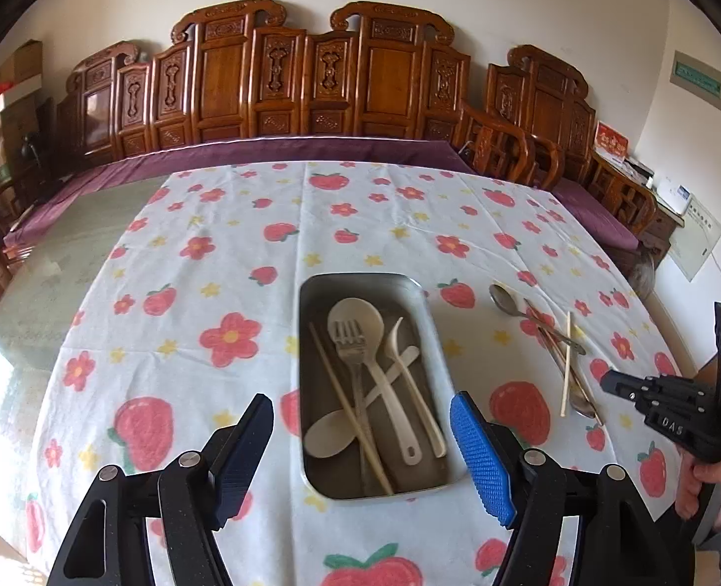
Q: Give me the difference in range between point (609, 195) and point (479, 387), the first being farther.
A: Around 31.9 inches.
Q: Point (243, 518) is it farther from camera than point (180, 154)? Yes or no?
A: No.
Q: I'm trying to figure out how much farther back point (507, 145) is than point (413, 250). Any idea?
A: Around 16.8 inches.
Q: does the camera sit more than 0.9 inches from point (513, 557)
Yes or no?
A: Yes.
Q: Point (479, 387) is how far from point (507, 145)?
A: Around 36.1 inches.
